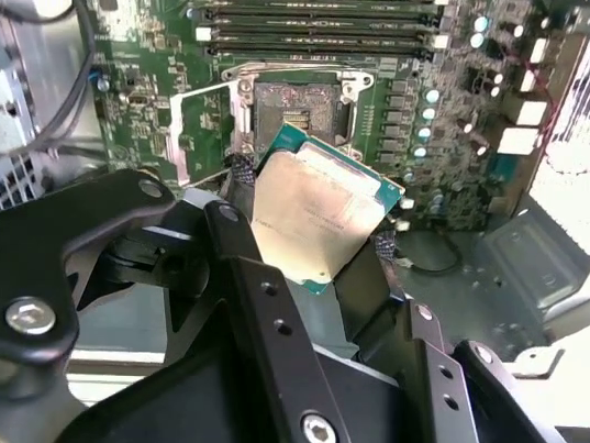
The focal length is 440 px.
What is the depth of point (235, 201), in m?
0.130
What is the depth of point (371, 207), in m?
0.140
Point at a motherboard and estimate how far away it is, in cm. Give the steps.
Pixel: (409, 79)
Opposite edges: (97, 109), (547, 109)
Span in the image = 547 - 97 = 450 px
Physical span ≈ 30.2 cm
Depth = focal length * physical span / span in the image = 440 * 30.2 / 450 = 29.5 cm
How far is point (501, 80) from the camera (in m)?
0.282
